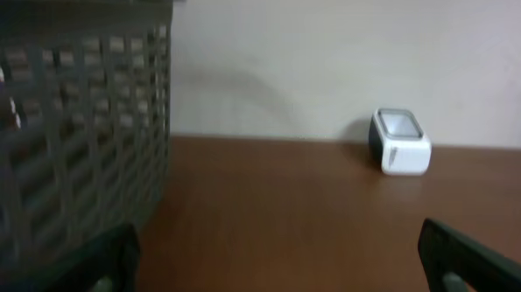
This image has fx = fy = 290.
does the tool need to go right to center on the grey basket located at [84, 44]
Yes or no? no
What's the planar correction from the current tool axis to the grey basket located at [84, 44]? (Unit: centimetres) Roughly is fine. left by 13 cm and up by 4 cm
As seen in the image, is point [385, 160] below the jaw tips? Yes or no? no
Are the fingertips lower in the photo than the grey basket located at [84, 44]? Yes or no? yes
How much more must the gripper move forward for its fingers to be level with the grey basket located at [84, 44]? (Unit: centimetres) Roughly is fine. ~13 cm
